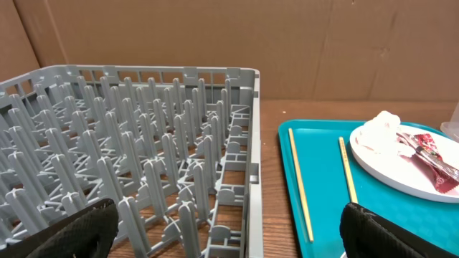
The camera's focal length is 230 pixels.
### How far is the teal tray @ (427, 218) in front of your fingers, counting only the direction they point? [millimetres] Number only.
136

### Is the thin wooden chopstick @ (290, 131) beyond where the jaws end up after a 430 mm advance along their pointing direction? Return a boolean.
False

### Please report the left/right offset of the thin wooden chopstick @ (290, 131) from the gripper. [millimetres]
right 116

### alignment move for the teal tray? [millimetres]
right 242 and down 150

